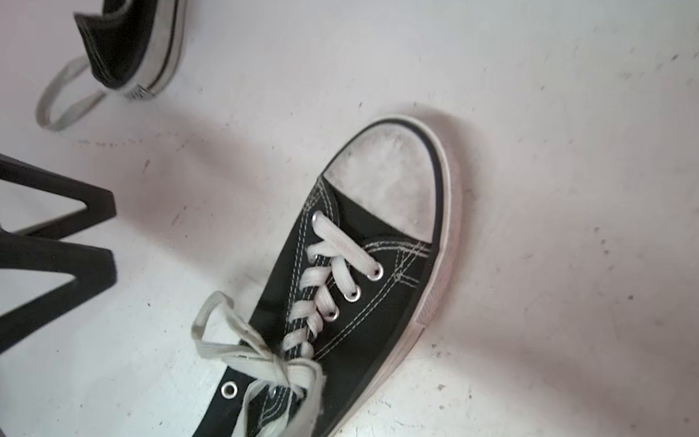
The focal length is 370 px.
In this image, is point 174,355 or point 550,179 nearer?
point 550,179

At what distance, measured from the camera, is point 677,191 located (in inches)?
6.99

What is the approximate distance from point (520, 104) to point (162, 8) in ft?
0.89

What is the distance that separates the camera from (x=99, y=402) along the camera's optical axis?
259 mm

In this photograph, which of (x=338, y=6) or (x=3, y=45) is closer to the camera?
(x=338, y=6)

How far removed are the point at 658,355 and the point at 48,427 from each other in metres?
0.40

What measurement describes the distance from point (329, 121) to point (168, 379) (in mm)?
195

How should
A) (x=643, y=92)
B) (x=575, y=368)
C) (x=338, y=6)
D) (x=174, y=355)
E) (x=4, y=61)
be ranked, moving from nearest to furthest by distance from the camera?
1. (x=575, y=368)
2. (x=643, y=92)
3. (x=174, y=355)
4. (x=338, y=6)
5. (x=4, y=61)

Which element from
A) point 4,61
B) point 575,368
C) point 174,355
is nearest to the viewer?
point 575,368

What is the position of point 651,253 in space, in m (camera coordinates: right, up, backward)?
(0.144, -0.016, -0.174)

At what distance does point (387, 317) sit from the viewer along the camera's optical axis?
0.18m

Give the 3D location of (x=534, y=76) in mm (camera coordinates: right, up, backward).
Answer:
(104, 73, -216)

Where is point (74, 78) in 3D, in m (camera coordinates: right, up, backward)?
(-0.250, 0.117, -0.358)

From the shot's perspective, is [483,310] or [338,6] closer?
[483,310]

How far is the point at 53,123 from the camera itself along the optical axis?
1.157 feet

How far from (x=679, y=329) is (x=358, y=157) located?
0.552ft

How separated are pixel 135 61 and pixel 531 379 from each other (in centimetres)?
33.1

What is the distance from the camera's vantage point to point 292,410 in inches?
6.76

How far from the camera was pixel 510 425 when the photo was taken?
0.17m

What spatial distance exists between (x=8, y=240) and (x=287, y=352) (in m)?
0.12

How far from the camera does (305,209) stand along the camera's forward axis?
0.21 meters

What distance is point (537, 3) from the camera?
0.745 feet

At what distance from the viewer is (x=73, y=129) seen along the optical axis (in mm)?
341
